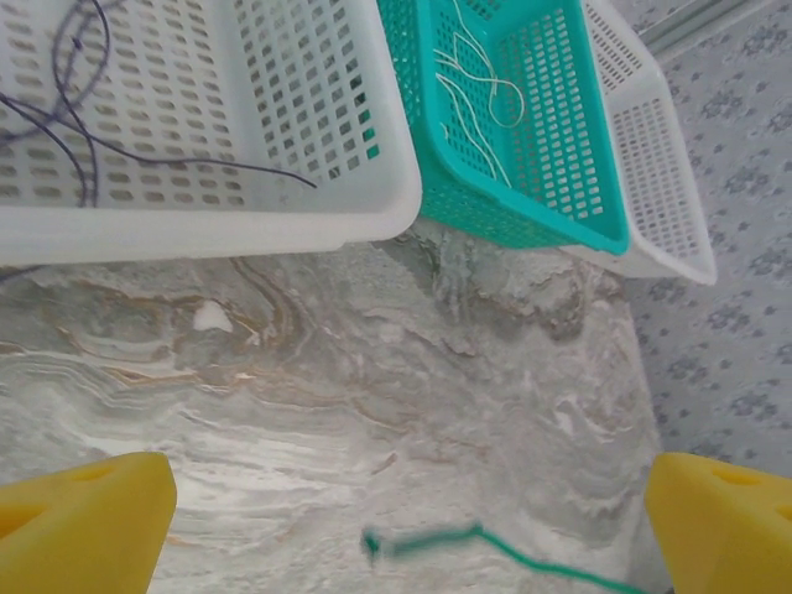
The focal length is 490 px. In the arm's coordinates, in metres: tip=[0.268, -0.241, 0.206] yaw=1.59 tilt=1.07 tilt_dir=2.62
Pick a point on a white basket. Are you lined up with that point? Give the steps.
White basket: pixel (274, 83)
Spot straight below the gripper: (129, 492)
Gap right in the image ≈ 0.021 m
Gap up in the image ≈ 0.232 m
Image right, in the arm's axes = (cos(yaw), sin(yaw)) = (cos(1.59), sin(1.59)) = (-0.019, 1.000)
Image up, in the arm's axes = (-sin(yaw), cos(yaw)) = (-1.000, -0.019)
Move = gap right · image right + gap up · image up = 0.021 · (-0.019, 1.000) + 0.232 · (-1.000, -0.019) = (-0.232, 0.017) m
Target = tip + move = (0.268, -0.241) + (-0.232, 0.017) = (0.036, -0.224) m
Length of the move = √((-0.232)² + 0.017²) = 0.233 m
Lined up (within 0.02 m)? 0.233 ≥ 0.02, so no
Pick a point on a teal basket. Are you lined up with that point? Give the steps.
Teal basket: pixel (562, 201)
Spot straight below the gripper: (129, 492)
Gap right in the image ≈ 0.321 m
Gap up in the image ≈ 0.273 m
Image right, in the arm's axes = (cos(yaw), sin(yaw)) = (cos(1.59), sin(1.59)) = (-0.019, 1.000)
Image up, in the arm's axes = (-sin(yaw), cos(yaw)) = (-1.000, -0.019)
Move = gap right · image right + gap up · image up = 0.321 · (-0.019, 1.000) + 0.273 · (-1.000, -0.019) = (-0.279, 0.316) m
Target = tip + move = (0.268, -0.241) + (-0.279, 0.316) = (-0.011, 0.075) m
Length of the move = √((-0.279)² + 0.316²) = 0.422 m
Lined up (within 0.02 m)? 0.422 ≥ 0.02, so no
